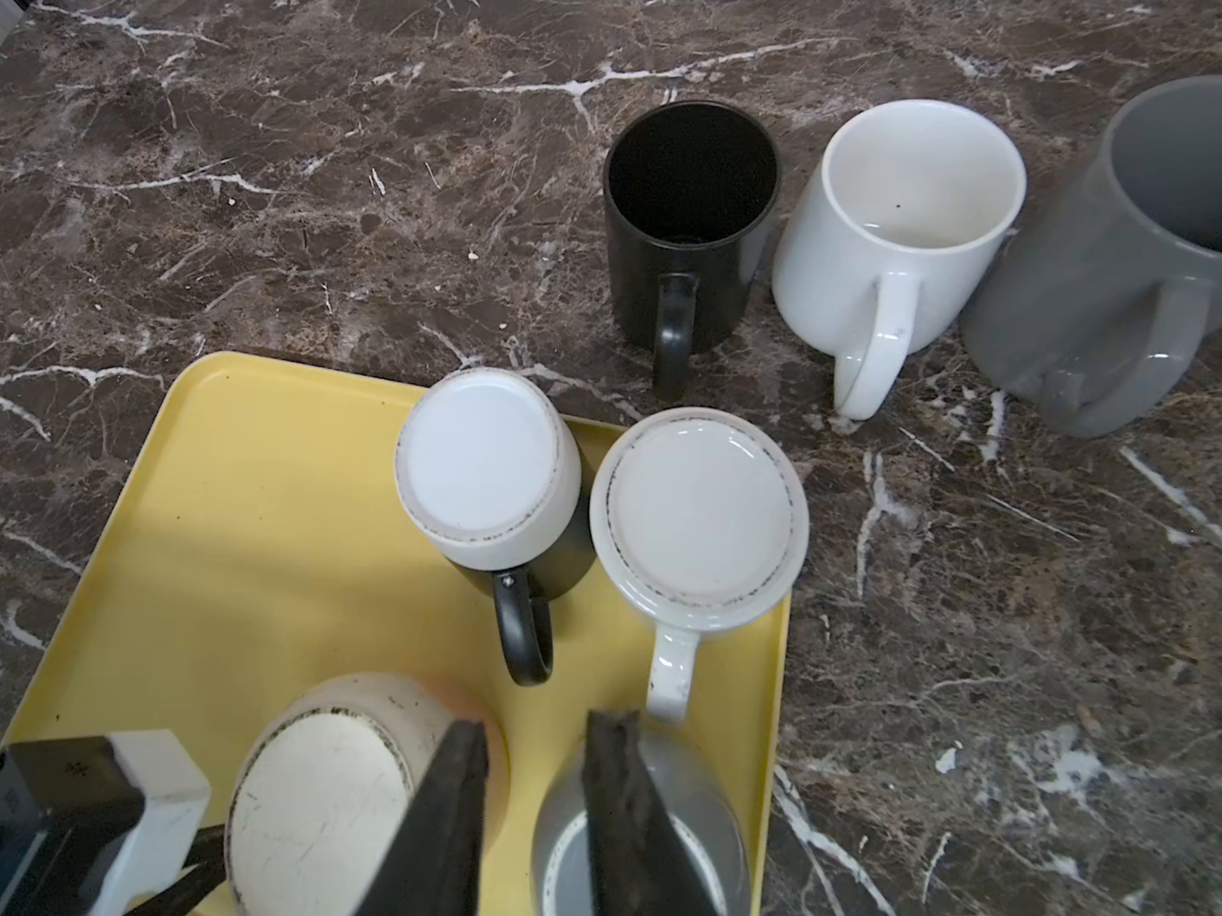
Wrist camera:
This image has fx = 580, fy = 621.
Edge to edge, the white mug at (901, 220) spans 8.4 cm.
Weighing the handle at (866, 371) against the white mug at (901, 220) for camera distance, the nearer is the handle.
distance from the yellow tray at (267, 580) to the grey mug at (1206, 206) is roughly 47.1 cm
